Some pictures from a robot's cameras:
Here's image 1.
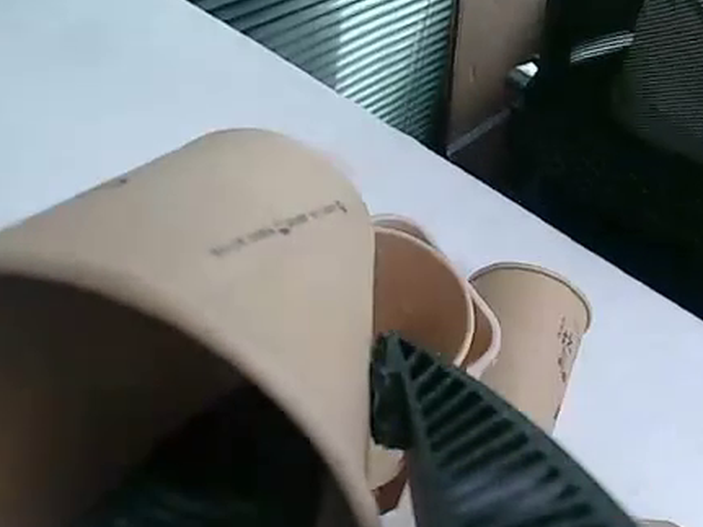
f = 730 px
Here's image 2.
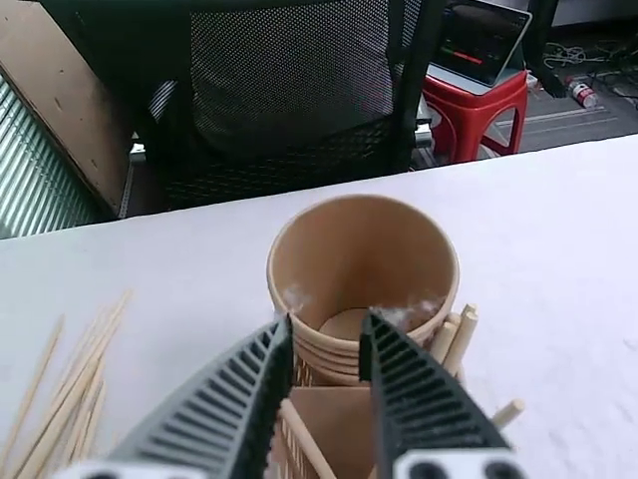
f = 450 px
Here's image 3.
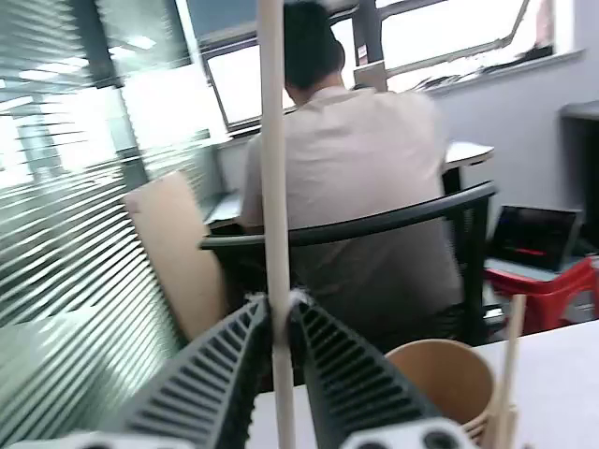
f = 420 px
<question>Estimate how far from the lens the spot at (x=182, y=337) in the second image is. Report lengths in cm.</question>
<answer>approx. 38.3 centimetres</answer>
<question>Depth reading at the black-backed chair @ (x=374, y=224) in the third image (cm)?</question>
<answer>approx. 68.8 centimetres</answer>
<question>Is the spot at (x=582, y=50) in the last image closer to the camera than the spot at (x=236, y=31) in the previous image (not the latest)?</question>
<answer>no</answer>
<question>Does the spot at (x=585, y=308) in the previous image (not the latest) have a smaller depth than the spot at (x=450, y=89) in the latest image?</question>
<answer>yes</answer>
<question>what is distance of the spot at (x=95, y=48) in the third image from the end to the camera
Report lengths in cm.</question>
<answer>approx. 63.4 centimetres</answer>
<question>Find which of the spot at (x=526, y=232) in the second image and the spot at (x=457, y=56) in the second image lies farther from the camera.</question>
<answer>the spot at (x=457, y=56) in the second image</answer>
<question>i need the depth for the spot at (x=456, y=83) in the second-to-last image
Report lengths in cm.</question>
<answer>approx. 125.0 centimetres</answer>
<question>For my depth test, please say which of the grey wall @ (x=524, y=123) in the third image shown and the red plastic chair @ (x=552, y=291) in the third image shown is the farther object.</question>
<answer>the grey wall</answer>
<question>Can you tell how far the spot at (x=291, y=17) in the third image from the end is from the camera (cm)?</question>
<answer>approx. 112.7 centimetres</answer>
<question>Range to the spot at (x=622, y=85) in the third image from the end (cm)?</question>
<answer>approx. 83.7 centimetres</answer>
